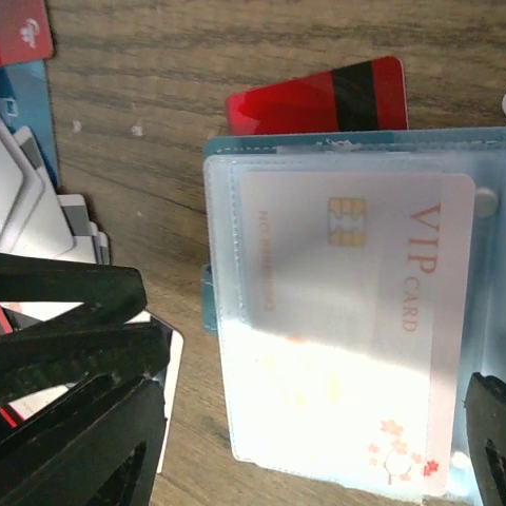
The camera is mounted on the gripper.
Operator: Suppose the picture is shown in a mirror. Does the white VIP card at (355, 257) then appear on the left? Format: JSON
Robot: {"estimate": "yes"}
Operator: Which vertical rule-of-thirds line is the white VIP card at (355, 257) farther from: left or right? Format: JSON
Robot: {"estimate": "left"}
